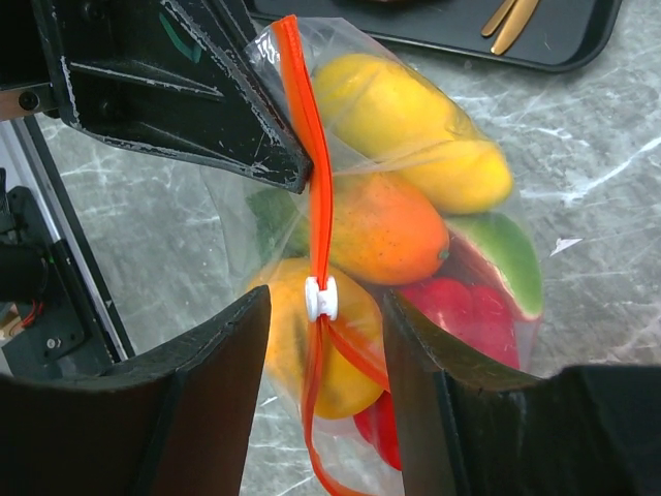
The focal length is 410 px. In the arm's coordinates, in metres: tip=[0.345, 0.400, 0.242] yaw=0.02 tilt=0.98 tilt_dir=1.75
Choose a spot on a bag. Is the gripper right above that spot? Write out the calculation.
Bag: pixel (409, 209)
Going straight down, the gripper lands at: (323, 296)
Offset right in the picture ≈ 0.028 m
Offset up in the picture ≈ 0.038 m
Picture right, in the arm's axes = (cos(yaw), sin(yaw)) = (cos(0.02), sin(0.02)) = (1.000, 0.020)
Picture up, in the arm's axes = (-sin(yaw), cos(yaw)) = (-0.020, 1.000)
Move = offset right × picture right + offset up × picture up = 0.028 × (1.000, 0.020) + 0.038 × (-0.020, 1.000) = (0.027, 0.039) m
New position = tip + move = (0.345, 0.400) + (0.027, 0.039) = (0.372, 0.439) m
Distance to move = √(0.027² + 0.039²) = 0.047 m
Lined up (within 0.02 m)? 0.047 ≥ 0.02, so no
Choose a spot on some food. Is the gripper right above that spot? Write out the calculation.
Food: pixel (492, 250)
Going straight down, the gripper lands at: (323, 296)
Offset right in the picture ≈ 0.066 m
Offset up in the picture ≈ 0.021 m
Picture right, in the arm's axes = (cos(yaw), sin(yaw)) = (cos(0.02), sin(0.02)) = (1.000, 0.020)
Picture up, in the arm's axes = (-sin(yaw), cos(yaw)) = (-0.020, 1.000)
Move = offset right × picture right + offset up × picture up = 0.066 × (1.000, 0.020) + 0.021 × (-0.020, 1.000) = (0.066, 0.022) m
New position = tip + move = (0.345, 0.400) + (0.066, 0.022) = (0.411, 0.422) m
Distance to move = √(0.066² + 0.022²) = 0.070 m
Lined up (within 0.02 m)? 0.070 ≥ 0.02, so no
